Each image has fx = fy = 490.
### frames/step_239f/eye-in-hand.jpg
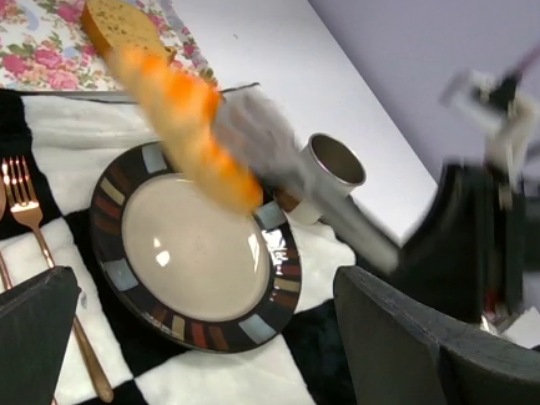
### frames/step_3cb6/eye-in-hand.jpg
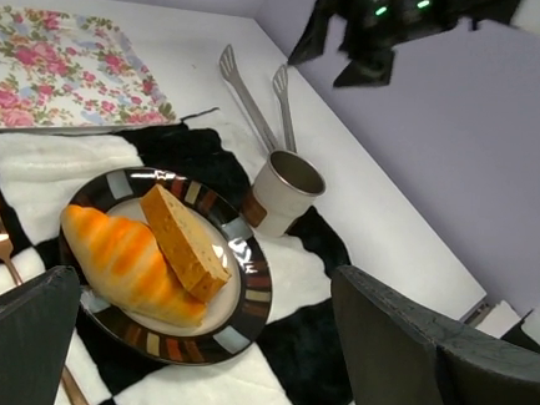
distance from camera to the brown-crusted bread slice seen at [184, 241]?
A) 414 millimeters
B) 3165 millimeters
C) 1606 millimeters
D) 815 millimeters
A) 414 millimeters
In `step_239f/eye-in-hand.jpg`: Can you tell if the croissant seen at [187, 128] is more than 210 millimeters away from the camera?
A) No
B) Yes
B) Yes
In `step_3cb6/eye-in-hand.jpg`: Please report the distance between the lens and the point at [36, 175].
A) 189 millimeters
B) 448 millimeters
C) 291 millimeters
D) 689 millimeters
B) 448 millimeters
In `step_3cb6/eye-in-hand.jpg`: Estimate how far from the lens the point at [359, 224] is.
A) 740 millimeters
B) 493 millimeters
A) 740 millimeters
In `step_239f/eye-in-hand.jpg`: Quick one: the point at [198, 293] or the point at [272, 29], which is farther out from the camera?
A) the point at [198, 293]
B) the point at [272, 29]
B) the point at [272, 29]
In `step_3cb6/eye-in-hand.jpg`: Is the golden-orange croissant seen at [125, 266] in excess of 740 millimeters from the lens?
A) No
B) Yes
A) No
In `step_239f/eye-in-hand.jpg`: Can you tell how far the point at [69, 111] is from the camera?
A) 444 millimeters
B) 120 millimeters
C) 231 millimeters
A) 444 millimeters
